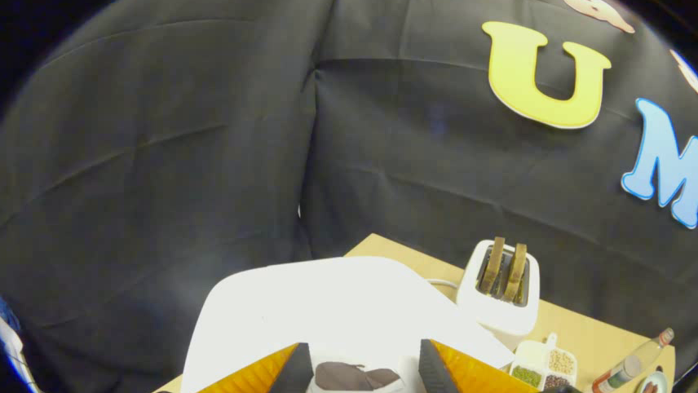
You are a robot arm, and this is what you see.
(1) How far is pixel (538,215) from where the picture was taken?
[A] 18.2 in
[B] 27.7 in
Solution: A
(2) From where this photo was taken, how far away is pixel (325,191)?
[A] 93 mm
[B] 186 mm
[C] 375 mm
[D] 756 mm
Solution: D
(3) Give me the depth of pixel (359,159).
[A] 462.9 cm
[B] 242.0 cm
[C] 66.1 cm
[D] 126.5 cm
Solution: C
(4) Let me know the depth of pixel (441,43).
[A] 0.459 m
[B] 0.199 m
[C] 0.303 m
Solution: A
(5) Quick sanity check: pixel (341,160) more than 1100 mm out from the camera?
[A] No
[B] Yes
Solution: A
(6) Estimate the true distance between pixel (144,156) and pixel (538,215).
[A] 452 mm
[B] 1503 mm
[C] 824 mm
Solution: C
